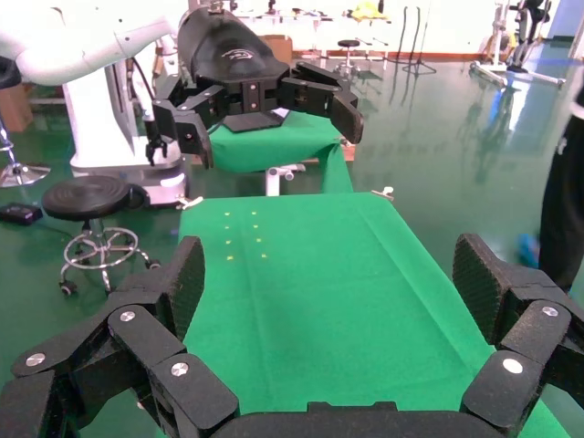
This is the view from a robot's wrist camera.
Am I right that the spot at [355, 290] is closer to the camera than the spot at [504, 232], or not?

Yes.

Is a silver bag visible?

No.

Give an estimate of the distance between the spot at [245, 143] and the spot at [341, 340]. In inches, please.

38.2 in.

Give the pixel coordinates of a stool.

[94, 196]

